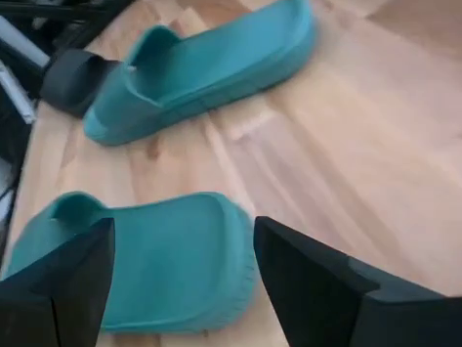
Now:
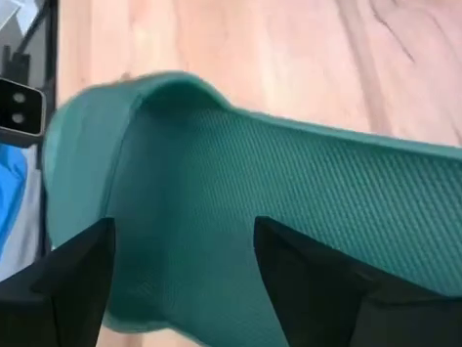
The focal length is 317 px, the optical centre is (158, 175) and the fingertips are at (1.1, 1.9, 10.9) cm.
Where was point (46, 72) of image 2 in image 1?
[4, 223]
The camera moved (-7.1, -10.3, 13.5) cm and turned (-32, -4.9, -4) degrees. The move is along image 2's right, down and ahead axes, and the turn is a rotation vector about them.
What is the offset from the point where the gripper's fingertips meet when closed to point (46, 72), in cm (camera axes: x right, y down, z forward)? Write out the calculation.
Same point in image 1: (4, 223)
Lens distortion: small
Corrected for the turn = (4, 223) rotated by (32, 4.9, 4) degrees = (29, 29)
Shift in y = 29 − 72 = -43 px
Pixels from centre = 29 − 175 = -146 px
Depth = (focal length × move down − pixels from centre × move ahead) ÷ shift = (317 × (-10.3) − (-146) × 13.5) ÷ (-43) = (-3265.1 − (-1971)) ÷ (-43) = -1294.1 ÷ (-43) = 30.1 cm
Right of the camera ≈ -10.8 cm
Down from the camera ≈ -9.9 cm
Offset = (right, down, depth) − fingertips = (-10.8, -9.9, 30.1) − (1.1, 1.9, 10.9) = (-11.9, -11.8, 19.2) cm
Between the fingers? no
